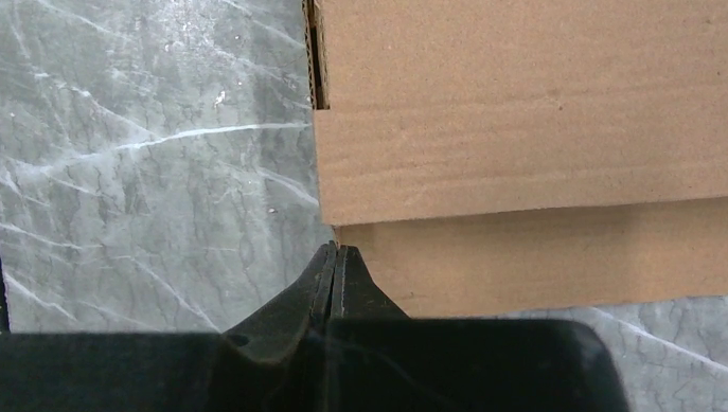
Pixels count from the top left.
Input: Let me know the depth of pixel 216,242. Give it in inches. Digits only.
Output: 7.1
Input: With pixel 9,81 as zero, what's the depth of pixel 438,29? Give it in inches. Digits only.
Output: -2.0
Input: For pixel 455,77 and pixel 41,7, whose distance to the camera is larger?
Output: pixel 41,7
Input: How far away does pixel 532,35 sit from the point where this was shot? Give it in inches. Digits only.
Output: 4.6
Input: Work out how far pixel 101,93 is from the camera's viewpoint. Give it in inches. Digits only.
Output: 6.5
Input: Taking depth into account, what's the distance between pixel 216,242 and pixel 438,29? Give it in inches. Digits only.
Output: 4.6
